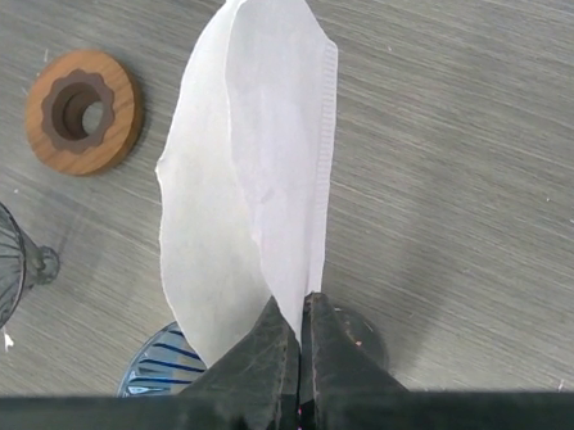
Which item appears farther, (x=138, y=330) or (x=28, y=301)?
(x=28, y=301)

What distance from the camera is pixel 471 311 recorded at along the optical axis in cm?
37.0

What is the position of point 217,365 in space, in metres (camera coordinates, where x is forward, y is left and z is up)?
(0.092, 0.011, -0.025)

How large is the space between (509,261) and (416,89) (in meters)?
0.14

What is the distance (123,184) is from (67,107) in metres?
0.08

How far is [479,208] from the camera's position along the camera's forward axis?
37.6cm

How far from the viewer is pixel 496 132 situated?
377mm

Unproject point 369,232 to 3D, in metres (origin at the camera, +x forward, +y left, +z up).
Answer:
(0.396, -0.059, -0.013)

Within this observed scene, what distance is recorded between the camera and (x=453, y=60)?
39.0 centimetres

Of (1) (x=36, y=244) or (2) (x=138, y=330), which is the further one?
(1) (x=36, y=244)

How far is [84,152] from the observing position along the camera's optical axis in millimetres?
442

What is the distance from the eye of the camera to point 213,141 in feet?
0.37

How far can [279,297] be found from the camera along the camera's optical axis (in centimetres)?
12.4

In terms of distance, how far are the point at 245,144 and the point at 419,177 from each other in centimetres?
29.1

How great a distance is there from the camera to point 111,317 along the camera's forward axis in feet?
1.48

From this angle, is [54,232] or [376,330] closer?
[376,330]

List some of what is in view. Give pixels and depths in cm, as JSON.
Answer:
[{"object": "white paper coffee filter", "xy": [257, 166], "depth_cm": 12.0}]

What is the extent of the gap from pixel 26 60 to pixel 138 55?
110 millimetres
